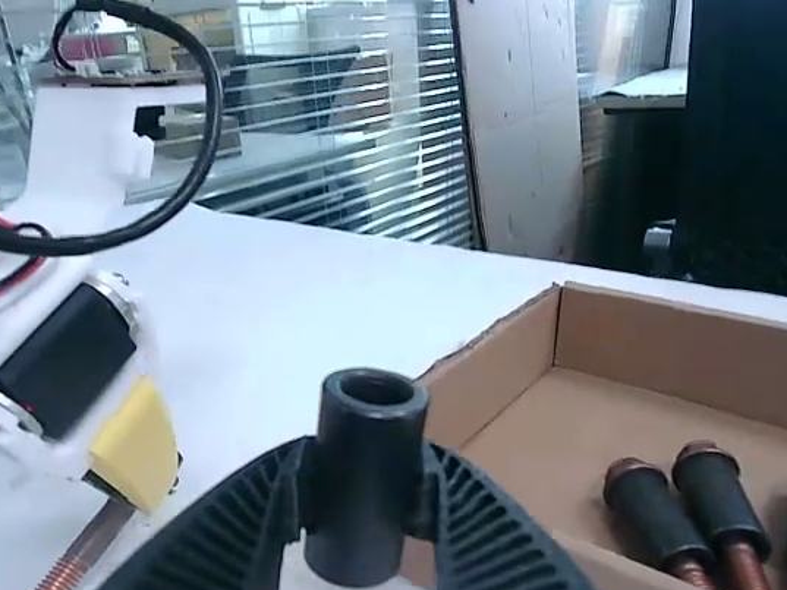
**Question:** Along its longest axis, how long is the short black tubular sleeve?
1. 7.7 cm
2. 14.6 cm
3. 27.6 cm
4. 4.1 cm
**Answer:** 4

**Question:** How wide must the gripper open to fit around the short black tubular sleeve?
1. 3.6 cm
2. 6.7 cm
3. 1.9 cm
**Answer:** 3

